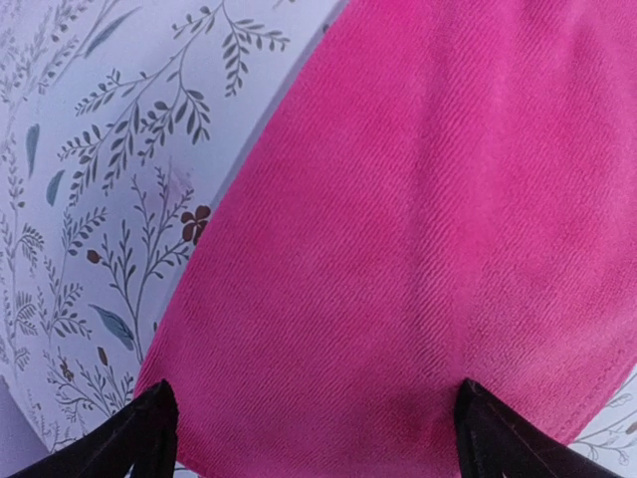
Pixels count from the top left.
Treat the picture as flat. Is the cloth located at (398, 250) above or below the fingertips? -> Above
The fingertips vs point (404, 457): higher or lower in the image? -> Higher
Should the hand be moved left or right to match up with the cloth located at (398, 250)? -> Right
